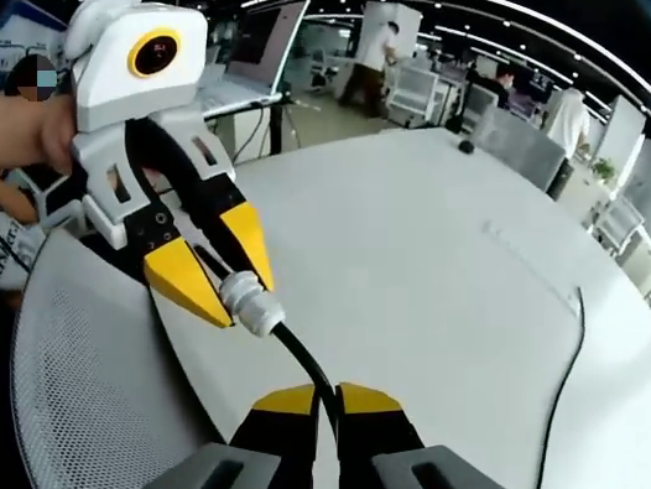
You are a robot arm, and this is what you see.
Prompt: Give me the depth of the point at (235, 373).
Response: It's roughly 9.4in from the lens.

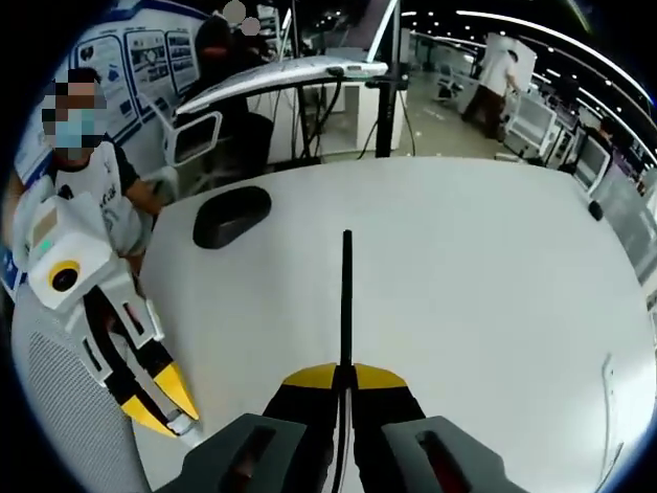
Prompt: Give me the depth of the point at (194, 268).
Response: It's roughly 8.1in from the lens.

